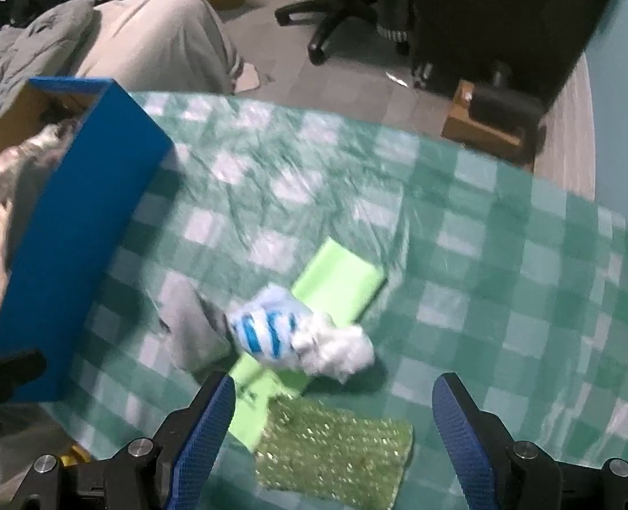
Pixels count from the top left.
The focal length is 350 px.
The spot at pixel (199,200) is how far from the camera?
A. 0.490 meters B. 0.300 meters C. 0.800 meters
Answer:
B
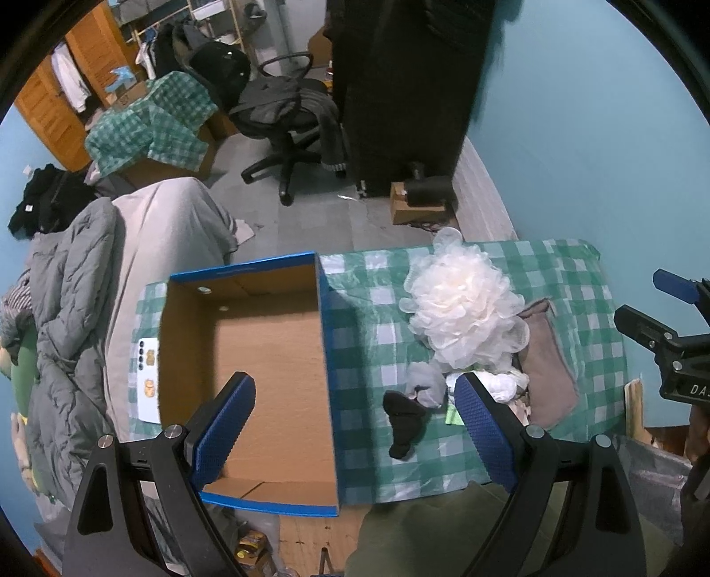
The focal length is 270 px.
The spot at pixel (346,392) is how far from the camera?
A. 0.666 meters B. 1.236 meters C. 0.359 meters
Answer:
C
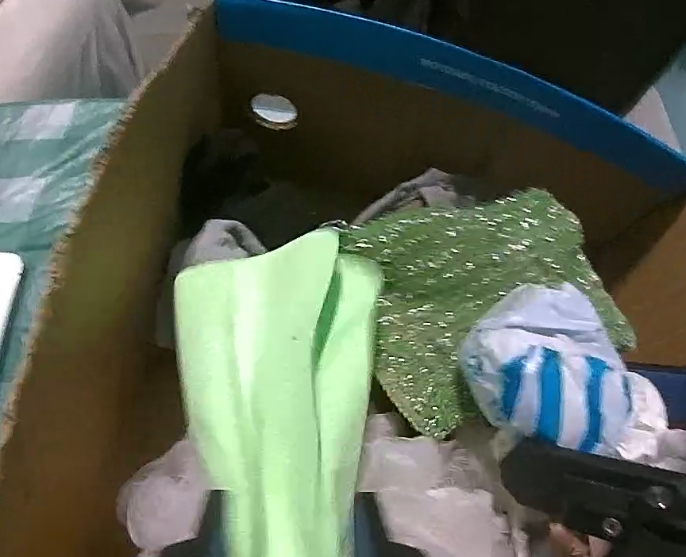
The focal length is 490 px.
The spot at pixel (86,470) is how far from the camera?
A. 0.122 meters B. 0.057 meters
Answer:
A
